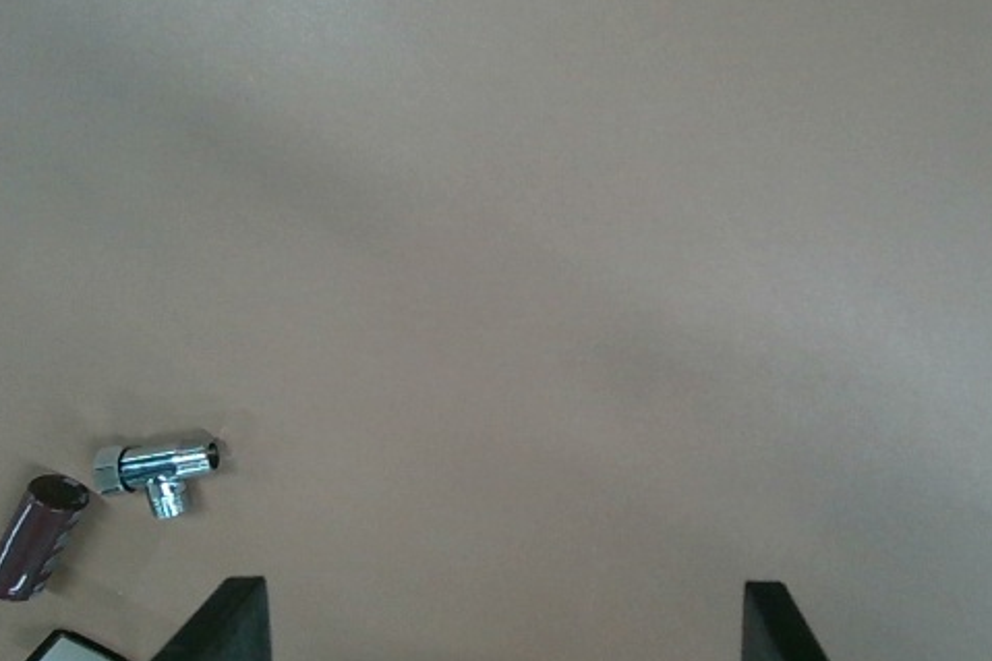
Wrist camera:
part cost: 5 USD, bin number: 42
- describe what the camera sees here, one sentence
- A mostly bare grey-beige surface with a chrome T-shaped fitting, a dark brown cylinder and part of a black-edged object at the lower left, plus two dark gripper fingers at the bottom edge.
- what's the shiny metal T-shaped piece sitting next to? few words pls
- a dark brown cylinder
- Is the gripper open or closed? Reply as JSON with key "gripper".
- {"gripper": "open"}
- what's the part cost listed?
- The part cost is 5 USD.
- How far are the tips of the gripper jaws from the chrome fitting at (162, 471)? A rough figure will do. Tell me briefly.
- That's about 31 cm.
